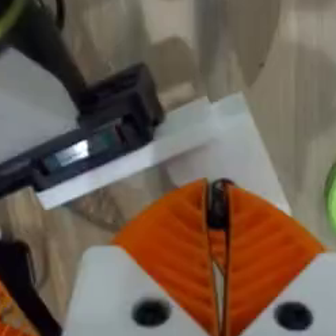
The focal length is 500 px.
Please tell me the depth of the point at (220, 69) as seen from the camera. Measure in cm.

Close to 35.4 centimeters.

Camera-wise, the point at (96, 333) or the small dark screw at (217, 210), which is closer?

The point at (96, 333) sits closer.

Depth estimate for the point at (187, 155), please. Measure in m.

Close to 0.191 meters.

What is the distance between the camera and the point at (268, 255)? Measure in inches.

Estimated at 5.4 inches.

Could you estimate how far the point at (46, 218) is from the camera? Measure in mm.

Close to 417 millimeters.

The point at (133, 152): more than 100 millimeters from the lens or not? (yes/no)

Yes

